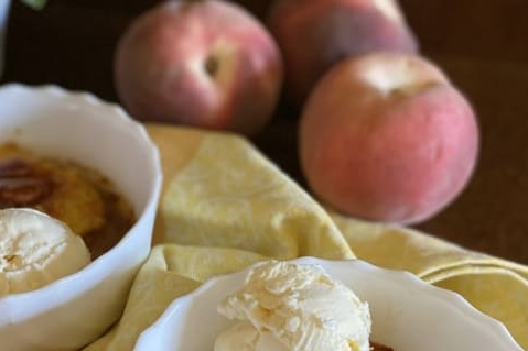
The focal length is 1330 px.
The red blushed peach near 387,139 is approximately 6.9 cm in width.
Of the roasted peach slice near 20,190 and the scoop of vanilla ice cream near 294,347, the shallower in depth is the scoop of vanilla ice cream.
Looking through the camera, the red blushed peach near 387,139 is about 50.9 cm away.
